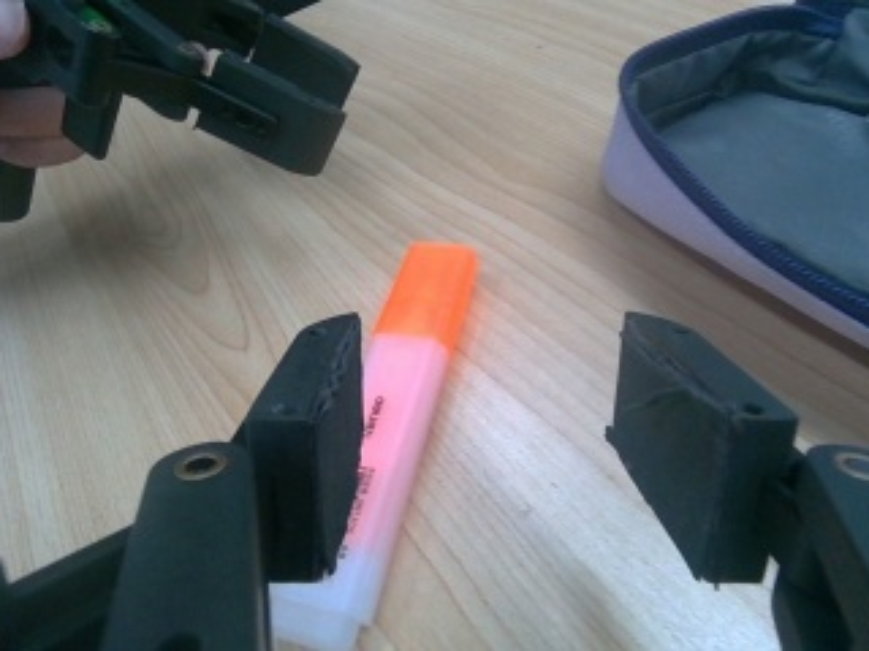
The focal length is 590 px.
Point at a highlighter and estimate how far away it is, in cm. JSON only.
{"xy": [321, 611], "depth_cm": 12.8}
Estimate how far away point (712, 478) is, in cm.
7.3
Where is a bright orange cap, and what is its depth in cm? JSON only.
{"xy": [424, 310], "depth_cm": 17.7}
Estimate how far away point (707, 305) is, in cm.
18.1
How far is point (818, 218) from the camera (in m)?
0.185
